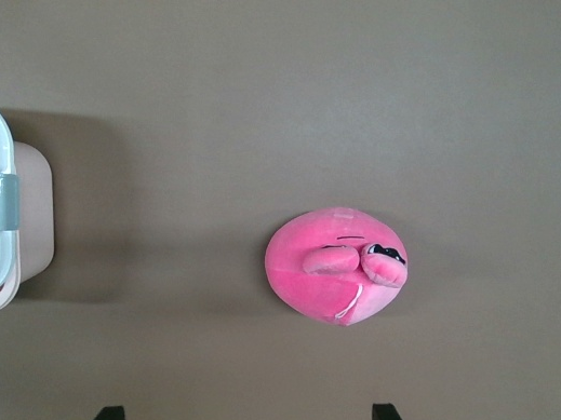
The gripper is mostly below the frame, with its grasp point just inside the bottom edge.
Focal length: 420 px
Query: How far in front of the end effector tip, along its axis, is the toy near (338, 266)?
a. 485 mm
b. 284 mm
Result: b
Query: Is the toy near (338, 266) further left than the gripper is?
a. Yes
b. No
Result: b
